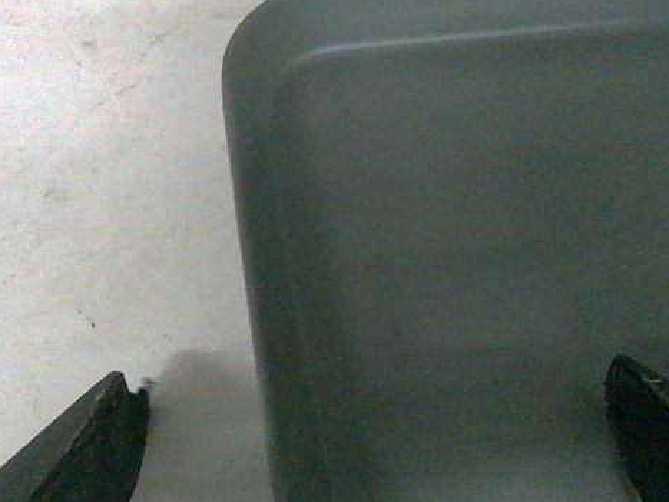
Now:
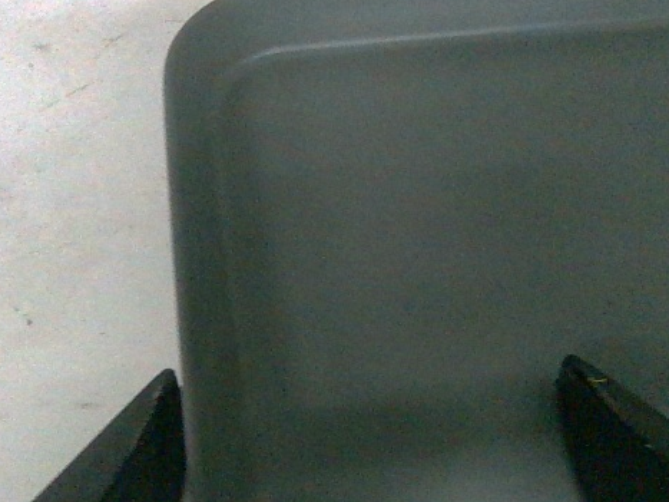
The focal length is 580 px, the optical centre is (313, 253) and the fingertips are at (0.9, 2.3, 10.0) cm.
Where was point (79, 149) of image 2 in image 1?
[131, 150]
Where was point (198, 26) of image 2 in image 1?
[253, 25]
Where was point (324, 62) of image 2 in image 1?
[376, 63]
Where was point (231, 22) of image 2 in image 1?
[284, 21]
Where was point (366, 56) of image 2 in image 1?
[417, 57]
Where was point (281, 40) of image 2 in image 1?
[333, 39]
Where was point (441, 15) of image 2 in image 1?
[484, 14]
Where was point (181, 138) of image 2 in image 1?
[240, 138]
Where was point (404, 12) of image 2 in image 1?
[450, 11]
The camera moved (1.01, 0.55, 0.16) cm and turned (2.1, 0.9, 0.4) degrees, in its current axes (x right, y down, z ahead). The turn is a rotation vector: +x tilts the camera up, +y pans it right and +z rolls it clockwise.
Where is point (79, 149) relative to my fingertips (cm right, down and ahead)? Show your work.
Same point in image 1: (131, 150)
Lens distortion: small
Corrected for the turn = (131, 150) rotated by (-2.1, -0.9, -0.4) degrees = (121, 173)
Parallax in x = 121 - 79 = 42 px
Pixels from centre = 121 - 313 = -192 px
Depth = (focal length * move right - pixels from centre * move ahead) / parallax = (580 * 1.01 - (-192) * 0.16) / 42 = (585.8 - (-30.72)) / 42 = 616.52 / 42 = 14.7 cm
Right of the camera = (x - centre x) * depth / focal length = (79 - 313) * 14.7 / 580 = -5.9 cm
Down from the camera = (y - centre y) * depth / focal length = (149 - 253) * 14.7 / 580 = -2.6 cm
Offset = (right, down, depth) - fingertips = (-5.9, -2.6, 14.7) - (0.9, 2.3, 10.0) = (-6.8, -4.9, 4.7) cm
Would closing now pinch that exact spot? no
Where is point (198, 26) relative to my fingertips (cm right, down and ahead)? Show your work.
Same point in image 1: (253, 25)
Lens distortion: small
Corrected for the turn = (253, 25) rotated by (-2.1, -0.9, -0.4) degrees = (243, 49)
Parallax in x = 243 - 198 = 45 px
Pixels from centre = 243 - 313 = -70 px
Depth = (focal length * move right - pixels from centre * move ahead) / parallax = (580 * 1.01 - (-70) * 0.16) / 45 = (585.8 - (-11.2)) / 45 = 597 / 45 = 13.3 cm
Right of the camera = (x - centre x) * depth / focal length = (198 - 313) * 13.3 / 580 = -2.6 cm
Down from the camera = (y - centre y) * depth / focal length = (26 - 253) * 13.3 / 580 = -5.2 cm
Offset = (right, down, depth) - fingertips = (-2.6, -5.2, 13.3) - (0.9, 2.3, 10.0) = (-3.5, -7.5, 3.3) cm
Would closing now pinch that exact spot? no
